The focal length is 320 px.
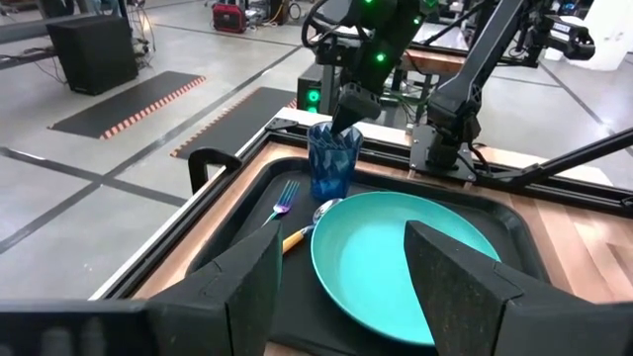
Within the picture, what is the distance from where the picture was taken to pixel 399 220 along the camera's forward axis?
0.51 meters

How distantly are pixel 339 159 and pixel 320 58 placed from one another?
150mm

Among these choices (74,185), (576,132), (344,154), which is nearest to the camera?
(344,154)

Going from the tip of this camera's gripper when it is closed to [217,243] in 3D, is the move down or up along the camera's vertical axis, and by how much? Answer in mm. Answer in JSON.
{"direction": "down", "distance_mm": 67}

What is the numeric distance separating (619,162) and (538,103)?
4.087ft

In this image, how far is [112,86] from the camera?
3.08 m

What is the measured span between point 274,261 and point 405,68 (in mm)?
1602

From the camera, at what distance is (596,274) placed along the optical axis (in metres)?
0.46

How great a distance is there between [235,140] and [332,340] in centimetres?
221.4

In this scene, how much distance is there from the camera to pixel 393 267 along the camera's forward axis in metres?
0.44

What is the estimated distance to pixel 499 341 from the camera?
0.06 metres

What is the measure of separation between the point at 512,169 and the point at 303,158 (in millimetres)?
422

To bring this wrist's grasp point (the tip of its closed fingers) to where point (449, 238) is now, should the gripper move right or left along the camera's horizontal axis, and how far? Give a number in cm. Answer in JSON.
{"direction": "right", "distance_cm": 2.7}

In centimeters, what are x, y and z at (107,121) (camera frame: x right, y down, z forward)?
(-169.6, -47.7, 254.7)

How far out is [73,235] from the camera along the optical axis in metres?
1.55

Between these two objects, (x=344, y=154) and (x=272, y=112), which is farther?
(x=272, y=112)

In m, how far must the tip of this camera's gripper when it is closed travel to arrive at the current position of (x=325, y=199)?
0.44

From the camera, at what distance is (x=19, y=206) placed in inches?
66.91

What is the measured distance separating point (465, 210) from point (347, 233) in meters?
0.23

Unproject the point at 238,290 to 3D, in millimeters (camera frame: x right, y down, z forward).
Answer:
(-16, 21, 63)

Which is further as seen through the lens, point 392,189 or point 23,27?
point 23,27

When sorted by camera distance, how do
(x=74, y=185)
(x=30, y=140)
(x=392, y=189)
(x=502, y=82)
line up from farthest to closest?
(x=502, y=82)
(x=30, y=140)
(x=74, y=185)
(x=392, y=189)

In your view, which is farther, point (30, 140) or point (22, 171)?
point (30, 140)

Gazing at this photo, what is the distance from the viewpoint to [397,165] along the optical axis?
649 mm

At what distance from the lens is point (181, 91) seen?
3.12 metres

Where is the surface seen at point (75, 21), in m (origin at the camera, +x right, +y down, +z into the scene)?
(-2.155, -1.414, 2.809)

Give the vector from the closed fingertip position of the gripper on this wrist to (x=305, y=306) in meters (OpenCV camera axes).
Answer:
(-0.026, 0.133, 0.278)
